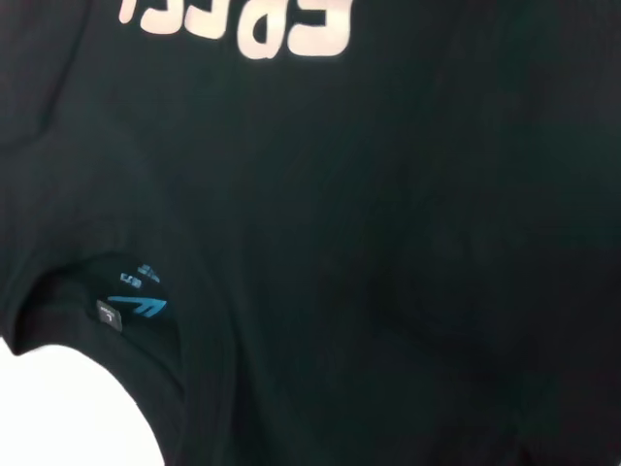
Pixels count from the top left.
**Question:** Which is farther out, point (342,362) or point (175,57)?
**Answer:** point (175,57)

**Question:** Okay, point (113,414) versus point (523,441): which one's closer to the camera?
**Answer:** point (523,441)

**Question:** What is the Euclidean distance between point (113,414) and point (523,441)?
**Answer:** 204 millimetres

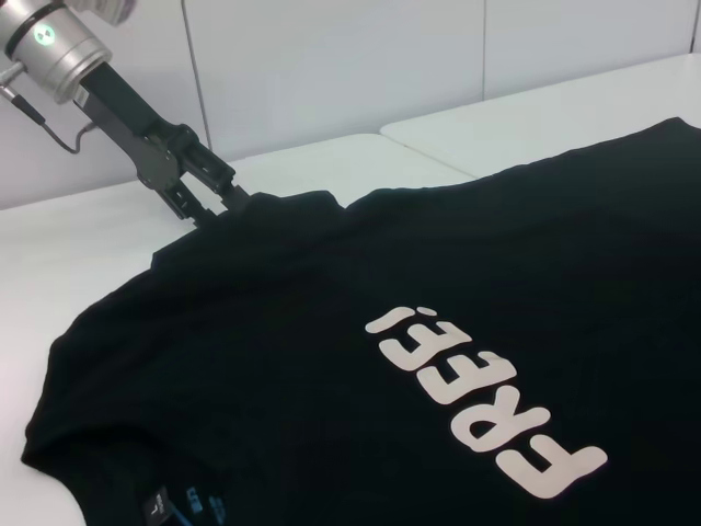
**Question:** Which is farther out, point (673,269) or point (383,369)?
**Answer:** point (673,269)

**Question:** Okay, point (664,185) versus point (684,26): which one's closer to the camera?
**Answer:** point (664,185)

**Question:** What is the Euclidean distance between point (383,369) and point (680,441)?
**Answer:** 161 millimetres

